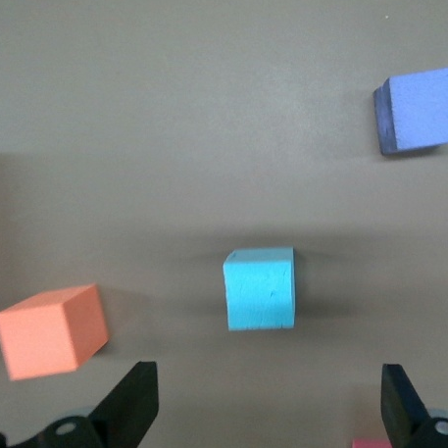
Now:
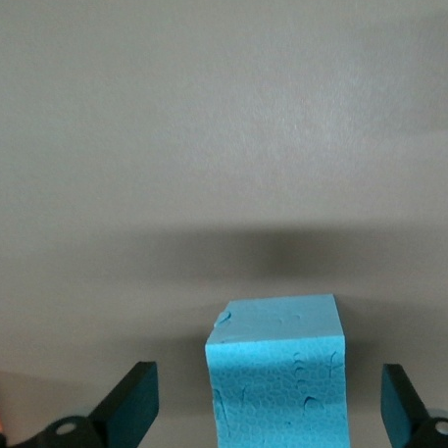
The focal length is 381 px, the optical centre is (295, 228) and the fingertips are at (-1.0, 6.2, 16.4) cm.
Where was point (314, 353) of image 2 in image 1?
[276, 270]
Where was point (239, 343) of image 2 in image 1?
[239, 264]
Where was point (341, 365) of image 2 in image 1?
[289, 275]
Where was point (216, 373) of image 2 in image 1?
[228, 277]
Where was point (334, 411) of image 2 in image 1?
[285, 299]
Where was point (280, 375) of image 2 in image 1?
[259, 280]
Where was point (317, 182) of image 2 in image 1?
[285, 184]
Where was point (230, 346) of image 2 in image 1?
[235, 265]
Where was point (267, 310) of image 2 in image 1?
[254, 253]
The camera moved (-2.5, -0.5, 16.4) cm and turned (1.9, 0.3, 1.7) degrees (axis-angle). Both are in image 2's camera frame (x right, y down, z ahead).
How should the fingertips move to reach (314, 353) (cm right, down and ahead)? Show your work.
In image 1: (276, 270)
Lens distortion: small
Corrected for the turn = (276, 270) rotated by (-1.9, -0.3, -1.7) degrees = (275, 283)
Parallax in y = 283 - 353 = -70 px
Pixels from centre = 283 - 228 = 55 px
Depth = (focal length * move down - pixels from centre * move ahead) / parallax = (381 * (-0.5) - 55 * 16.4) / (-70) = (-190.5 - 902) / (-70) = -1092.5 / (-70) = 15.6 cm
Right of the camera = (x - centre x) * depth / focal length = (314 - 295) * 15.6 / 381 = 0.8 cm
Down from the camera = (y - centre y) * depth / focal length = (353 - 228) * 15.6 / 381 = 5.1 cm
Offset = (right, down, depth) - fingertips = (0.8, 5.1, 15.6) - (-1.0, 6.2, 16.4) = (1.8, -1.1, -0.8) cm
If I closed now, would that point be between the fingertips? maybe
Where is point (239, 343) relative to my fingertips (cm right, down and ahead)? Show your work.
In image 1: (239, 264)
Lens distortion: small
Corrected for the turn = (239, 264) rotated by (-1.9, -0.3, -1.7) degrees = (238, 279)
Parallax in y = 279 - 343 = -64 px
Pixels from centre = 279 - 228 = 51 px
Depth = (focal length * move down - pixels from centre * move ahead) / parallax = (381 * (-0.5) - 51 * 16.4) / (-64) = (-190.5 - 836.4) / (-64) = -1026.9 / (-64) = 16.0 cm
Right of the camera = (x - centre x) * depth / focal length = (239 - 295) * 16.0 / 381 = -2.4 cm
Down from the camera = (y - centre y) * depth / focal length = (343 - 228) * 16.0 / 381 = 4.8 cm
Offset = (right, down, depth) - fingertips = (-2.4, 4.8, 16.0) - (-1.0, 6.2, 16.4) = (-1.4, -1.4, -0.4) cm
If I closed now, would that point be between the fingertips? maybe
